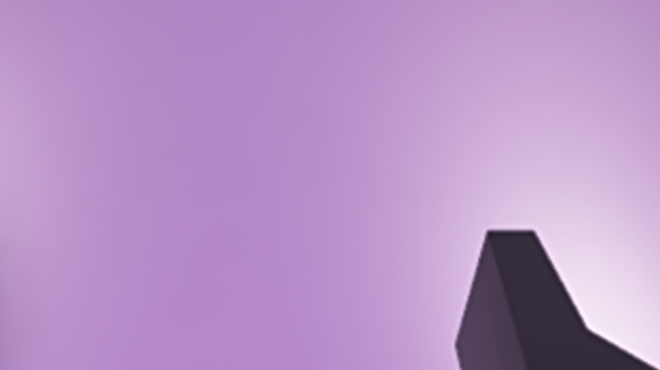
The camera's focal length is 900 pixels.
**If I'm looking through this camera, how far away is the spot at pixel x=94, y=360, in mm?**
Its depth is about 251 millimetres.

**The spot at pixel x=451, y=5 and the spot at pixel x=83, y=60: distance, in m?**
It's about 0.076 metres.

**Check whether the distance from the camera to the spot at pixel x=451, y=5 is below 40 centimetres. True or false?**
true

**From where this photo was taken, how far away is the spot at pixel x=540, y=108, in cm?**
Looks like 20.3 centimetres.

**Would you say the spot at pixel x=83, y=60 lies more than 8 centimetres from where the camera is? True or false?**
true

